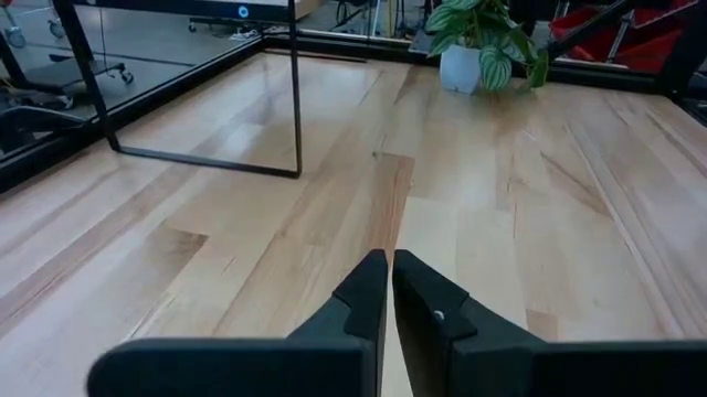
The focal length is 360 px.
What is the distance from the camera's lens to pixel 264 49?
27.59 inches

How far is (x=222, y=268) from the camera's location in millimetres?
252

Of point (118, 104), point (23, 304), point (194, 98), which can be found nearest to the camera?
point (23, 304)

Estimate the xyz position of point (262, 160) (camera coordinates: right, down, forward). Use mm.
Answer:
(-97, -43, 368)

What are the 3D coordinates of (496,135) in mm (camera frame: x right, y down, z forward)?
(172, -82, 439)

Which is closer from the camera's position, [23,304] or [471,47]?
[23,304]

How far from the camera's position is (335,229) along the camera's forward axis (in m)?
0.288

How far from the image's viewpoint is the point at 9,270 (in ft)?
0.798

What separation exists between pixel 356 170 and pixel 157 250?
188mm

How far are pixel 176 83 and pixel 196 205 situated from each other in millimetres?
284

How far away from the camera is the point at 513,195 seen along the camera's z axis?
33.5cm

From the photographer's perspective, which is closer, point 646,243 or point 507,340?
point 507,340

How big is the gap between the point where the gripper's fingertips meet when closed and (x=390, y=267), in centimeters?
13.9

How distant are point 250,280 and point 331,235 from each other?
7.1 centimetres

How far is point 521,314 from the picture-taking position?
0.231m

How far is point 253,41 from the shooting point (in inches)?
26.97

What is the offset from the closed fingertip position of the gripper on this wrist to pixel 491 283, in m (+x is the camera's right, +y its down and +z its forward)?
(0.084, 0.038, 0.139)

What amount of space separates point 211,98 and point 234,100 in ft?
0.107

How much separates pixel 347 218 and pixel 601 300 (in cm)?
19.2

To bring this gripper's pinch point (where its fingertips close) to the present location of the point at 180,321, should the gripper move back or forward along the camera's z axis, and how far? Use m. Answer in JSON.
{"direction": "forward", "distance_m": 0.108}

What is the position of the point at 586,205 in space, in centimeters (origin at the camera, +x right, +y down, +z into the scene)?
(21.4, 0.3, 33.1)

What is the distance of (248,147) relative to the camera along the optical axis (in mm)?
389

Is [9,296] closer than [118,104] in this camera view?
Yes

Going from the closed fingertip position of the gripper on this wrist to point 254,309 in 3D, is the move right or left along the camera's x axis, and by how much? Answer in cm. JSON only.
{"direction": "left", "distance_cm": 7.5}

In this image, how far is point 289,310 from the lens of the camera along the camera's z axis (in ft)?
0.745

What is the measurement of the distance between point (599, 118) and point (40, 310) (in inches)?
24.95

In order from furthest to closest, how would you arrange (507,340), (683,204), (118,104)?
(118,104), (683,204), (507,340)
